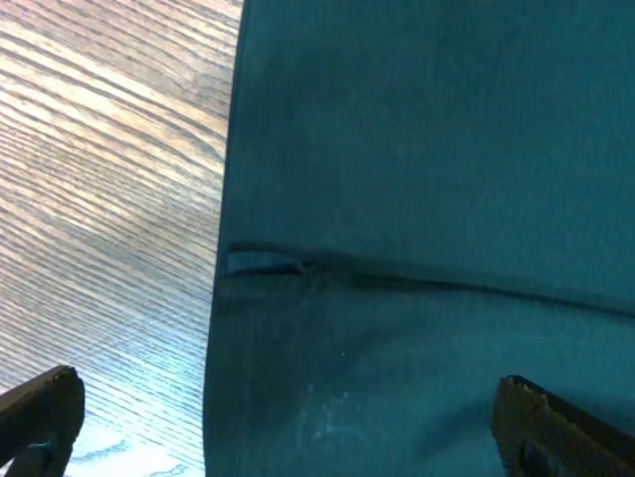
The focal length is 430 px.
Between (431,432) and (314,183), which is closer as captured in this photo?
(314,183)

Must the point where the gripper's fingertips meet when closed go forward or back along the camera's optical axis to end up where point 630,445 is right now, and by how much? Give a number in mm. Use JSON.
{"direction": "back", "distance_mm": 29}

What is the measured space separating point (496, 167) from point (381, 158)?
0.168ft

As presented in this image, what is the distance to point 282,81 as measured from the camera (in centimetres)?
18.4

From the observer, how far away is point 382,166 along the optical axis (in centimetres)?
19.2

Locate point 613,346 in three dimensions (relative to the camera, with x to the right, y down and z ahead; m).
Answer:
(0.139, 0.051, 0.209)

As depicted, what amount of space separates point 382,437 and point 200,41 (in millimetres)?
202

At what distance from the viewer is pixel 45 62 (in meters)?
0.179

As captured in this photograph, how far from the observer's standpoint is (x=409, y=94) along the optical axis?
188mm

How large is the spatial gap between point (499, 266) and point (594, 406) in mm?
85

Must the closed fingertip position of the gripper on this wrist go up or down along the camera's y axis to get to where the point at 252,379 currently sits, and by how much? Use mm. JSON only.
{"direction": "down", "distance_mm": 34}

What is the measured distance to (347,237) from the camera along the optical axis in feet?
0.641

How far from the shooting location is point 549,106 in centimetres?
19.2

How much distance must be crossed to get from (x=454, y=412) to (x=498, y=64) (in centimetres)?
16.0

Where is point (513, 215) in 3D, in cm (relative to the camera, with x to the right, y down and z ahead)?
(8.8, -1.0, 19.8)

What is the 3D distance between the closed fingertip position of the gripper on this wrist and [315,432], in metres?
0.130

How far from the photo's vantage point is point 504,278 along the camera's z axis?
20.2 cm

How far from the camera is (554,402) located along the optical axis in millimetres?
81

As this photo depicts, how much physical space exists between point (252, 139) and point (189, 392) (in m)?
0.124

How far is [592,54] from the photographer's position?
0.189 meters

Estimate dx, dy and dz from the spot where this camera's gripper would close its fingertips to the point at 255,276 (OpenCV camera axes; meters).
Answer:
(-0.022, -0.017, 0.101)

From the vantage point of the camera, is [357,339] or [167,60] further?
[357,339]

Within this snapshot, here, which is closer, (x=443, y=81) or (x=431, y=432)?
(x=443, y=81)

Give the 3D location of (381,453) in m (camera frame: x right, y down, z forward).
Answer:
(0.031, 0.106, 0.213)

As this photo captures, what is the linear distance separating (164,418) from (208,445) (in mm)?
26
